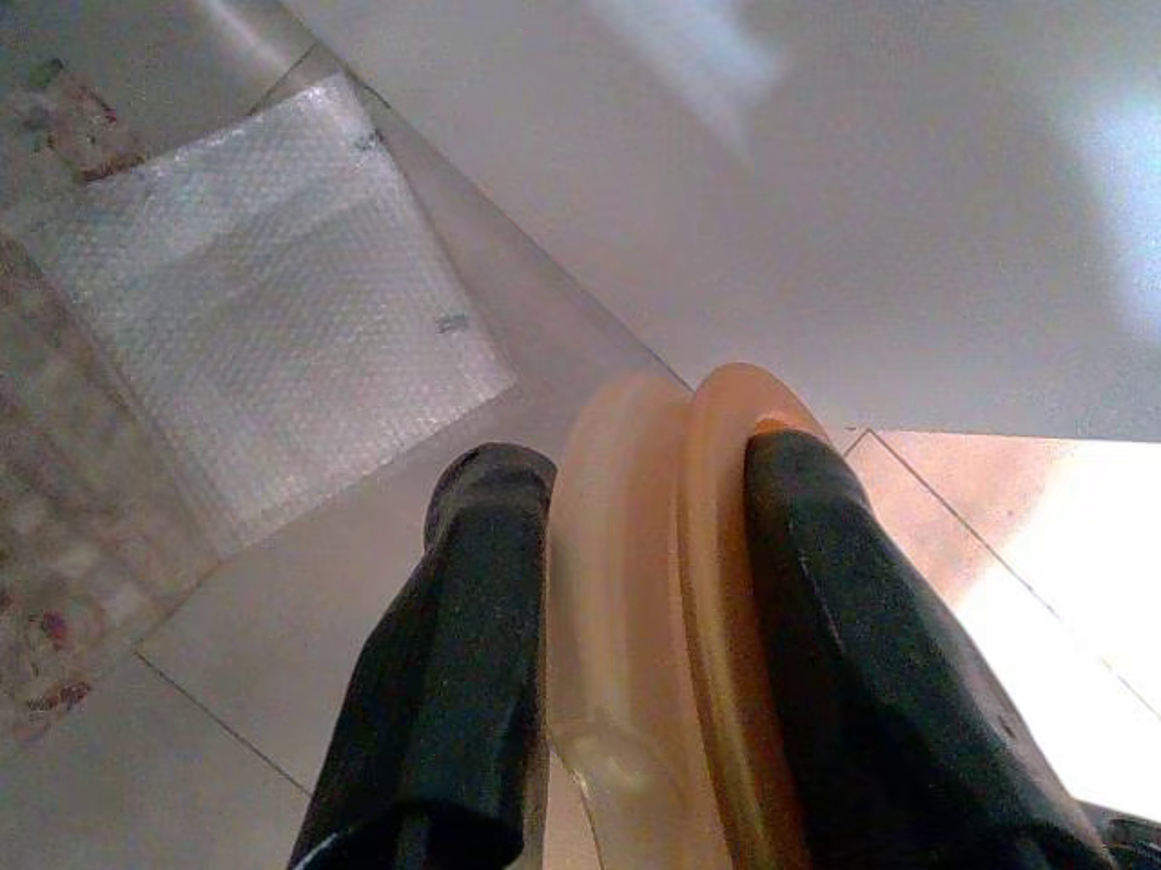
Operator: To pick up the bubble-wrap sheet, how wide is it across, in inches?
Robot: 10.3
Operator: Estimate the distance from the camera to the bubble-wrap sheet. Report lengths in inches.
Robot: 22.4
